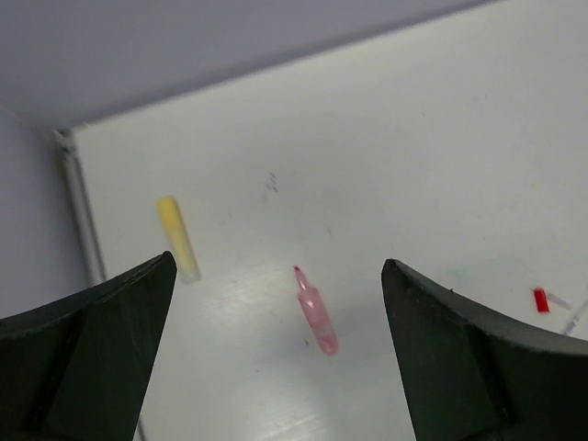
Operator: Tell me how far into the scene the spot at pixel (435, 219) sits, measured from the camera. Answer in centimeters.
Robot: around 49.0 cm
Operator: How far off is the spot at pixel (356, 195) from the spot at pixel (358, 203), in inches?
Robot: around 0.5 in
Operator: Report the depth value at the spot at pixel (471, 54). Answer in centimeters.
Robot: around 54.7 cm
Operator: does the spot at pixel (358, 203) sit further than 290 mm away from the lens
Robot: yes
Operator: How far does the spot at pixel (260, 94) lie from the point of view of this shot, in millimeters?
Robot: around 528 mm
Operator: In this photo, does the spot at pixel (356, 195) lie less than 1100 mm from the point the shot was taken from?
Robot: yes
